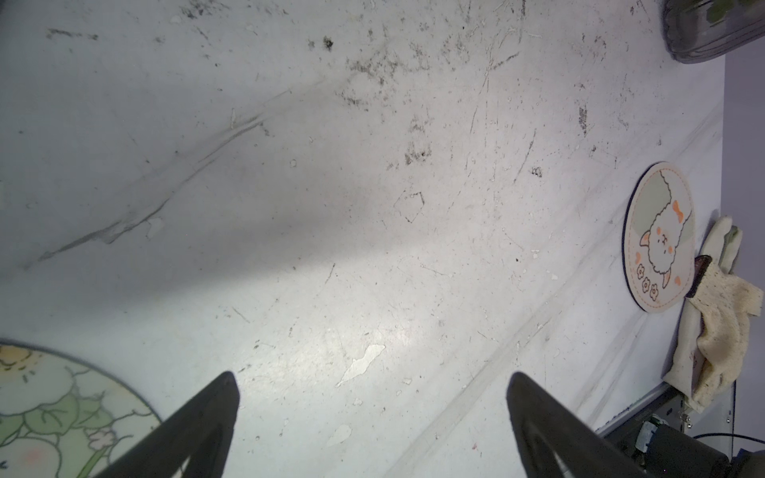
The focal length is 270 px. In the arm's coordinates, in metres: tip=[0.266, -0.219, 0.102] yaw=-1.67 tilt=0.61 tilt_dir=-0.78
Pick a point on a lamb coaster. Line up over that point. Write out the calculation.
Lamb coaster: at (657, 236)
Going straight down, the gripper lands at: (325, 319)
Offset right in the image ≈ 0.415 m
Offset up in the image ≈ 0.047 m
Image right, in the arm's axes = (cos(yaw), sin(yaw)) = (cos(-1.67), sin(-1.67)) = (-0.099, -0.995)
Image up, in the arm's axes = (-sin(yaw), cos(yaw)) = (0.995, -0.099)
Move = offset right × image right + offset up × image up = 0.415 × (-0.099, -0.995) + 0.047 × (0.995, -0.099) = (0.006, -0.418) m
Target = tip + move = (0.266, -0.219) + (0.006, -0.418) = (0.272, -0.637) m
Length of the move = √(0.006² + (-0.418)²) = 0.418 m
Already lined up (within 0.02 m)? 0.418 ≥ 0.02, so no
